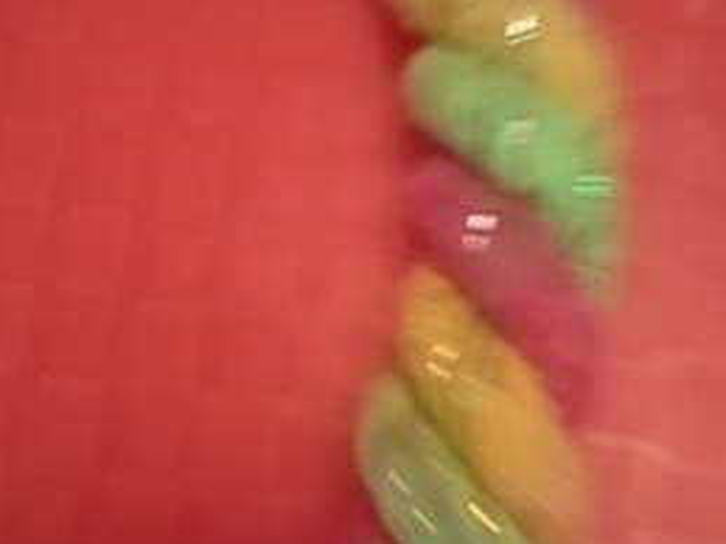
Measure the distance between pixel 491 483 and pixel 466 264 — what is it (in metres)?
0.022

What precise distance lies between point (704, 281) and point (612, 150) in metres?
0.016

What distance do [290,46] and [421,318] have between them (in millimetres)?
35

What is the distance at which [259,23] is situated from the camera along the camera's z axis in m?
0.106

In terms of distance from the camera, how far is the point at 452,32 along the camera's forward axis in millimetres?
99

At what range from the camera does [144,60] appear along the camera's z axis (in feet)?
0.346

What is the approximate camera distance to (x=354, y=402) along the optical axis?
9.3 cm

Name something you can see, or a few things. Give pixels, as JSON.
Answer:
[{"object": "rope", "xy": [480, 455]}]

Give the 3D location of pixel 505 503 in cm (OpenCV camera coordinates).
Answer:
(1.3, 2.1, 8.2)

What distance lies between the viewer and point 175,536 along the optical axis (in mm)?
91

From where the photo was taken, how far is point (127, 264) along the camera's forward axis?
100 mm

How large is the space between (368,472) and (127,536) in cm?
2.6

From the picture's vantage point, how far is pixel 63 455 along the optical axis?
0.095 meters

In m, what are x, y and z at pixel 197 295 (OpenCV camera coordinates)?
(-0.017, 0.002, 0.098)

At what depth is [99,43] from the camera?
0.106 metres
